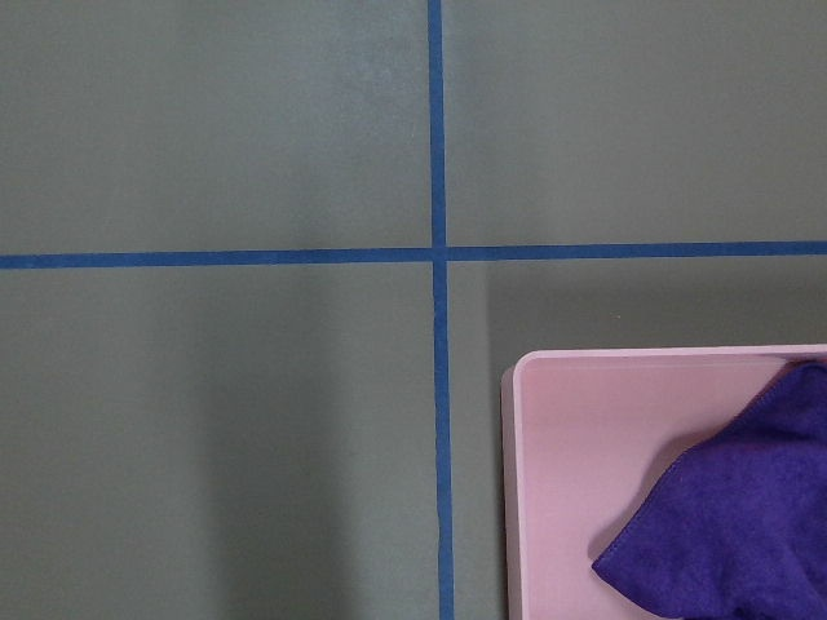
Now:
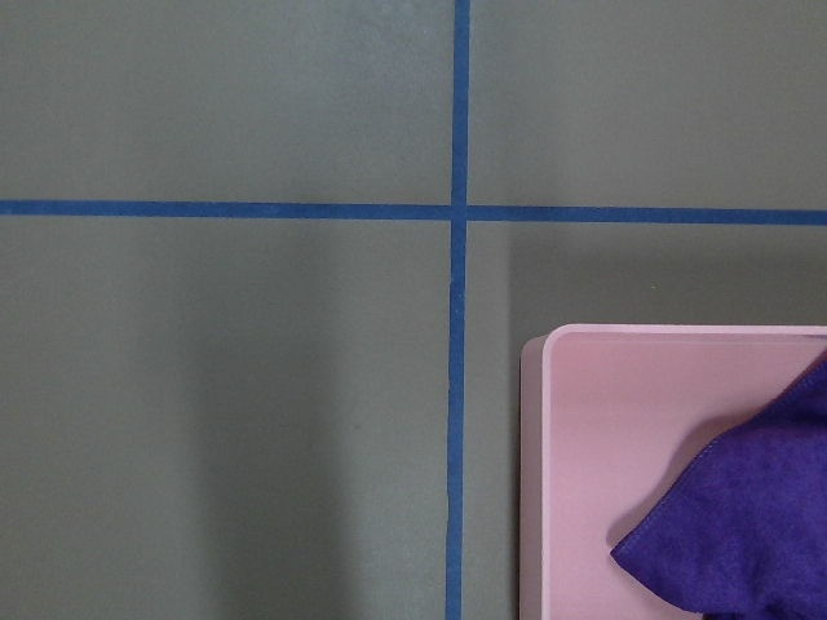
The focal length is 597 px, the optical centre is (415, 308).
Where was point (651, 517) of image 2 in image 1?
[627, 529]
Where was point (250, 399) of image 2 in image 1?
[252, 432]
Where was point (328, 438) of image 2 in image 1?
[325, 466]
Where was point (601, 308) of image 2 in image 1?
[573, 336]
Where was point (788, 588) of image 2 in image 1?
[753, 590]
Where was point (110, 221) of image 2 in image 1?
[121, 272]
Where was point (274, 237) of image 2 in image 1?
[272, 281]
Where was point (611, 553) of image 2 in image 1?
[592, 566]
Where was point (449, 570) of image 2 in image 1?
[441, 587]
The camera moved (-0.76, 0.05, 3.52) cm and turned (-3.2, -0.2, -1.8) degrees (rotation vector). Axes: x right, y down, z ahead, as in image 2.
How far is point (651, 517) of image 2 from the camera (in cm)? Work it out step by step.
Same point in image 1: (627, 529)
Lens distortion: small
Corrected for the turn = (627, 529) rotated by (3.2, 0.2, 1.8) degrees = (619, 498)
Shift in x = 619 − 651 = -32 px
Pixels from centre = 619 − 415 = 204 px
Depth = (focal length × move right − pixels from centre × move ahead) ÷ shift = (597 × (-0.76) − 204 × 3.52) ÷ (-32) = (-453.72 − 718.08) ÷ (-32) = -1171.8 ÷ (-32) = 36.6 cm
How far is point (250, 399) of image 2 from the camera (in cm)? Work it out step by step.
Same point in image 1: (252, 432)
Lens distortion: small
Corrected for the turn = (252, 432) rotated by (3.2, 0.2, 1.8) degrees = (253, 392)
Shift in y = 392 − 399 = -7 px, too small to triangulate
Depth ≈ 38.3 cm
